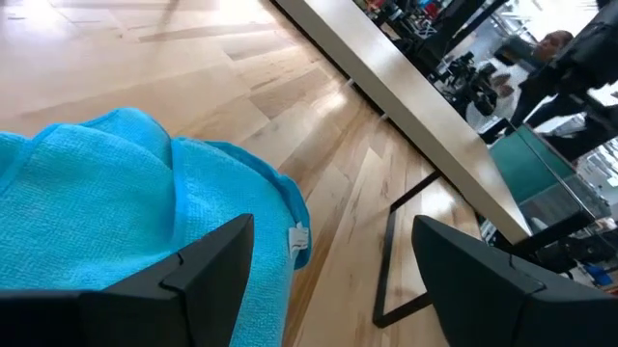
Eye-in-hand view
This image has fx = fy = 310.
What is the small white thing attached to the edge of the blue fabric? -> It looks like a fabric tag or label.
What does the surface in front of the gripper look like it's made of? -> It looks like light brown wood with visible grain and plank-like strips.
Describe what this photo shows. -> A bright blue cloth with a small white tag lies on a wooden surface, with two dark gripper fingers at the bottom of the view. The picture is tilted, and past the edge of the surface there is a busy room with dark equipment. A person is partly visible in the background.
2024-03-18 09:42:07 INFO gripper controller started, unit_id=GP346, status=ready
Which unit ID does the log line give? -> The unit ID in the log line is GP346.
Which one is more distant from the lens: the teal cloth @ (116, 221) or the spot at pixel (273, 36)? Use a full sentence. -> Ranking the teal cloth @ (116, 221) and the spot at pixel (273, 36) by depth, the farther comes out as the spot at pixel (273, 36).
